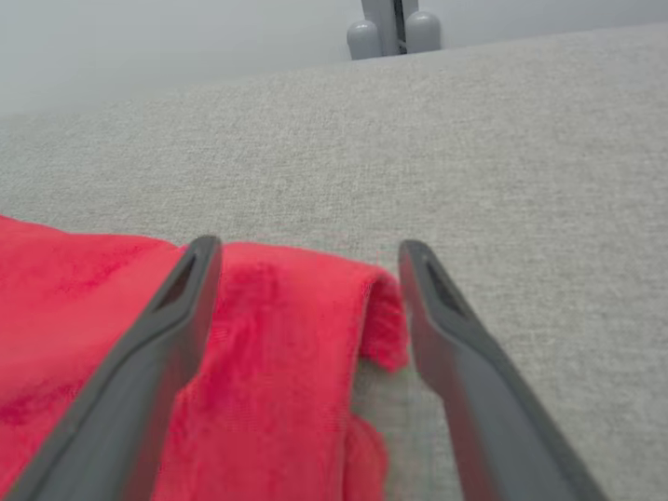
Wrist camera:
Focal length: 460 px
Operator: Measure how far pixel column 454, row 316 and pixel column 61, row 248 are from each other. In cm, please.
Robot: 15 cm
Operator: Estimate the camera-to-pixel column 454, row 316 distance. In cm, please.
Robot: 8 cm
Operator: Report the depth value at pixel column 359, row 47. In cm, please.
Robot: 55 cm
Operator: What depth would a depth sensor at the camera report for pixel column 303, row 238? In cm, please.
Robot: 20 cm
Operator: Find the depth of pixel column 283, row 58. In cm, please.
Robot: 59 cm
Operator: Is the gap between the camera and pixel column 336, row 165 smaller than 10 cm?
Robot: no
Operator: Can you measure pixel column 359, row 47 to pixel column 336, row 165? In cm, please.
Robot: 39 cm
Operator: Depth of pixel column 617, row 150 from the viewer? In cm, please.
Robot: 19 cm
